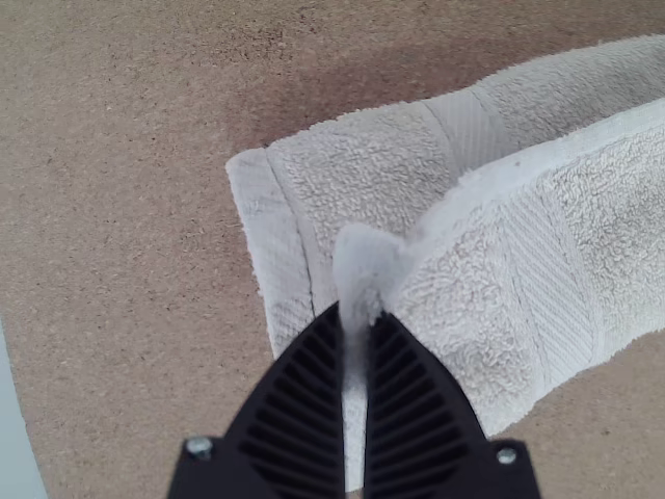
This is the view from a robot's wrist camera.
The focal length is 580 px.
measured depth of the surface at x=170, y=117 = 19.3cm
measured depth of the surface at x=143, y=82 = 19.2cm
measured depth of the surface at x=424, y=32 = 19.9cm
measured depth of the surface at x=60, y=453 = 18.7cm
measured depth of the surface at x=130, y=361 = 18.9cm
